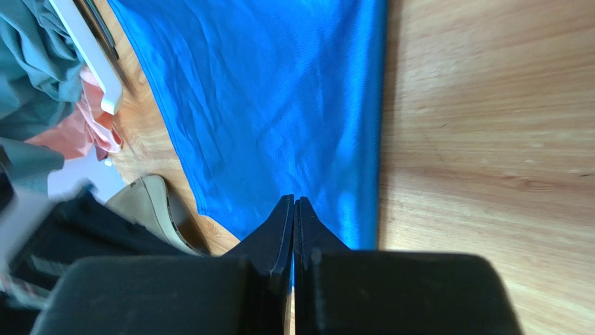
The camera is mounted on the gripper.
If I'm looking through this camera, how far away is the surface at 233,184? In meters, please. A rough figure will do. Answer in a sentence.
The distance from the camera to the surface at 233,184 is 0.28 metres.

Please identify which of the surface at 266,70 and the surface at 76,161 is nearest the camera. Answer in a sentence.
Out of the surface at 266,70 and the surface at 76,161, closest to the camera is the surface at 266,70.

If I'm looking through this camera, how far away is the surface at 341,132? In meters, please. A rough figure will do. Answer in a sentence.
The surface at 341,132 appears at a camera distance of 0.15 metres.

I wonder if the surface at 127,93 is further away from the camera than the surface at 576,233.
yes

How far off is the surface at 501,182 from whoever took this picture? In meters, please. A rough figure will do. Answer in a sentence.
In camera coordinates, the surface at 501,182 has a depth of 0.11 metres.

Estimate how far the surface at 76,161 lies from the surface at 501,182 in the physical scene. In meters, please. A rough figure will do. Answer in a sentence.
The 3D distance between the surface at 501,182 and the surface at 76,161 comes to 0.91 metres.

